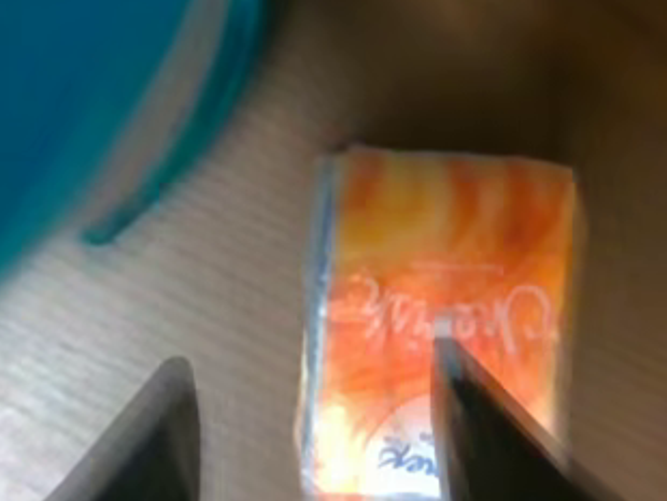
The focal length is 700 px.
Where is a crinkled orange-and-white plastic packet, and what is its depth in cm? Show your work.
Location: (442, 250)
Endpoints: (306, 340), (563, 359)
Span in pixels = √((563 - 306)² + (359 - 340)²) = 258 px
Actual span ≈ 5.4 cm
Distance from the camera = focal length × actual span / span in pixels = 700 × 5.4 / 258 = 14.7 cm
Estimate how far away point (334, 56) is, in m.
0.168
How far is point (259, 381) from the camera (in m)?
0.171
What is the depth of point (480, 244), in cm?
14.3
